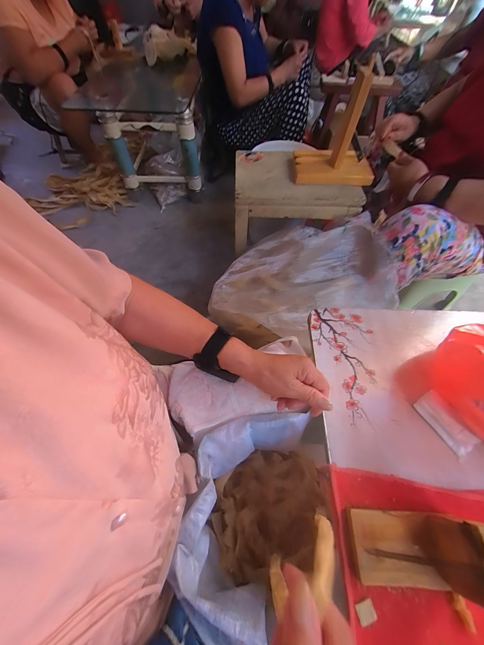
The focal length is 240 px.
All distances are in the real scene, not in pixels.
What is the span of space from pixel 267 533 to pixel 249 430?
21.2 cm

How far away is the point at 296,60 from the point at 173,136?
65.6 centimetres

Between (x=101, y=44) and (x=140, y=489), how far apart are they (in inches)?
78.10

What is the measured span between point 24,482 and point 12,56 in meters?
1.921

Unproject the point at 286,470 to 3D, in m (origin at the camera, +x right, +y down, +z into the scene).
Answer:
(0.088, 0.293, 0.482)

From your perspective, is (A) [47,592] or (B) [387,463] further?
(B) [387,463]

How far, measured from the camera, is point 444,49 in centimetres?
159.1

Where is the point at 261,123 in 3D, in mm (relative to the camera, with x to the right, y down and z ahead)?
(97, -963, 1174)

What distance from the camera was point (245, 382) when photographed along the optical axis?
38.1 centimetres

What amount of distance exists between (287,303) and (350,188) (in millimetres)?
394

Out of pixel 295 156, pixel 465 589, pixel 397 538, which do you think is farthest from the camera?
pixel 295 156

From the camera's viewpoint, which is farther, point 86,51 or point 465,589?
point 86,51

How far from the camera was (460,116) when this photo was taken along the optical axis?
2.515ft

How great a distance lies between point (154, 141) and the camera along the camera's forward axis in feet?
4.385

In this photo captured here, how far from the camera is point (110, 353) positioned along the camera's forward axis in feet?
0.647

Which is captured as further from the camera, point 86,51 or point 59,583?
point 86,51

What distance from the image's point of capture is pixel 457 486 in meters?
0.299

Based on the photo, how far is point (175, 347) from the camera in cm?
33.3

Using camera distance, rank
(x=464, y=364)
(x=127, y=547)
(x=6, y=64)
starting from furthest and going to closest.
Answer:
(x=6, y=64) → (x=464, y=364) → (x=127, y=547)

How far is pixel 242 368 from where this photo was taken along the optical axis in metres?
0.318

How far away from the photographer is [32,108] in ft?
4.319

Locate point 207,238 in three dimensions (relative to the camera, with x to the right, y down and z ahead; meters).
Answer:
(-0.171, -0.421, 1.210)

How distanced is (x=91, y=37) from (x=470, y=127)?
1.751m
